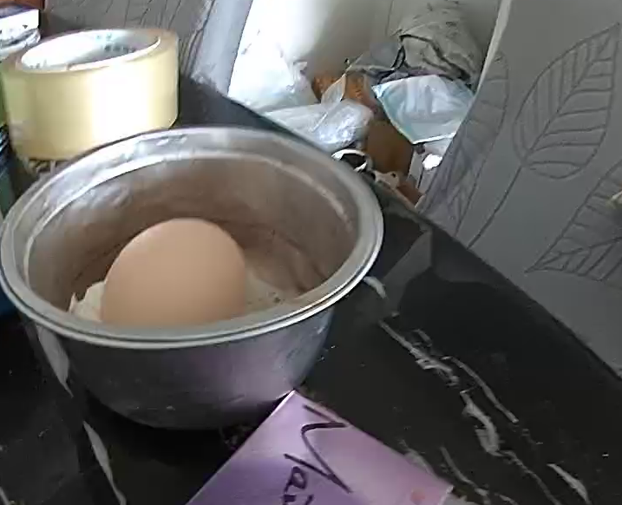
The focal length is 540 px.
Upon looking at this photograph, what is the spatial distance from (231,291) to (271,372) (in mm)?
29

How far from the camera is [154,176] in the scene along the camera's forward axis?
0.545ft

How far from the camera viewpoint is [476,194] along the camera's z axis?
0.389 m

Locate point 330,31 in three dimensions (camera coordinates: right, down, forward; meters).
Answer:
(0.084, -0.908, 2.039)

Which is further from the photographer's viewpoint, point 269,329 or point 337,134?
point 337,134

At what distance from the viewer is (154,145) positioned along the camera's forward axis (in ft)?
0.549

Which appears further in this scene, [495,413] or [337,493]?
[495,413]

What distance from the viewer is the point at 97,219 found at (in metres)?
0.153

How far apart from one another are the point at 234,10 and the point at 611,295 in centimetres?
34.9

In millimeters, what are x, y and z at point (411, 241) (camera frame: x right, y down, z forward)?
(44, -6, 235)

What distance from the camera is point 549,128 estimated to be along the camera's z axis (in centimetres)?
35.0

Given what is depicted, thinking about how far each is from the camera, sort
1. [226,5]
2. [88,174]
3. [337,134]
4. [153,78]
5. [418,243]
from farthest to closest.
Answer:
[337,134]
[226,5]
[153,78]
[418,243]
[88,174]

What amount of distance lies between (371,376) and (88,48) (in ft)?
0.871

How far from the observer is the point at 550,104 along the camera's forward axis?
349 millimetres

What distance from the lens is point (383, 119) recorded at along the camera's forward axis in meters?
1.654

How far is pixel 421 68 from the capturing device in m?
1.721

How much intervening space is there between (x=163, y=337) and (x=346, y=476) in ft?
0.188

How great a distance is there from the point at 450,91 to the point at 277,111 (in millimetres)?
563

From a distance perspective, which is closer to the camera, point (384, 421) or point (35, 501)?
point (35, 501)

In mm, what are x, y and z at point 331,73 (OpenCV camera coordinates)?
(90, -755, 2139)

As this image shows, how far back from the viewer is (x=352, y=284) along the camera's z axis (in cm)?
11.7

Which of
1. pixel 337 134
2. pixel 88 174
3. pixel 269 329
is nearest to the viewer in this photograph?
pixel 269 329

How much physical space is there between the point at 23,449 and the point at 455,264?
182 mm
